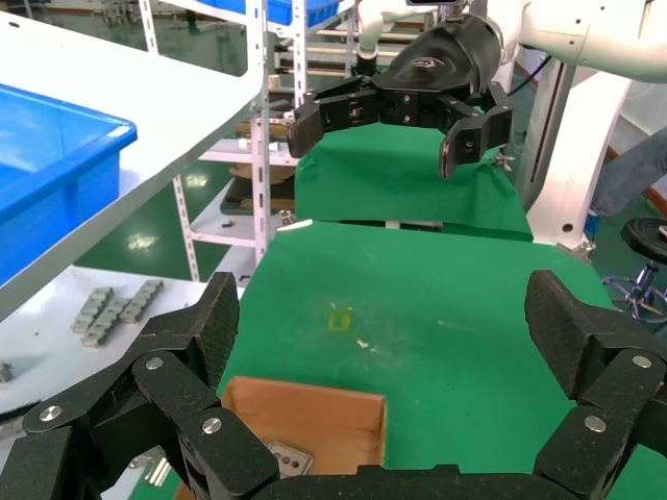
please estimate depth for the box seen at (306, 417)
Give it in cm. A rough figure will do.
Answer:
53
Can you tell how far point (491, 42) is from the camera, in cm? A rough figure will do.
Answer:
39
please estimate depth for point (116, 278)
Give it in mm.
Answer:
941
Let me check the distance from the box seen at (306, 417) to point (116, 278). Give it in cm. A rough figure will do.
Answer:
60
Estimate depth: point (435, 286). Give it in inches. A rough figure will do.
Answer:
31
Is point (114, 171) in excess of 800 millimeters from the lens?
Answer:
no
